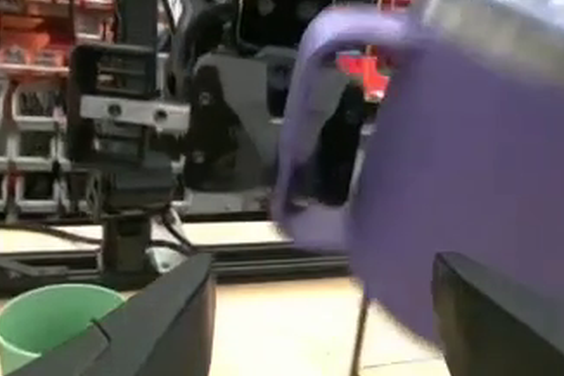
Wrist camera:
Query: Taking the gripper as zero, is the green cup's sideways error toward the camera's left or right?
Result: left
Query: Pulled directly away from the camera, would the green cup lead the way ahead of the handle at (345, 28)?
Result: yes
Query: Asked which side of the handle the green cup is on, which answer would be the truth, right or left?
Result: left
Query: If the green cup were perfectly sharp in this shot, would any blur on the handle come from it being behind the focus or in front of the focus?
Result: in front of the focus
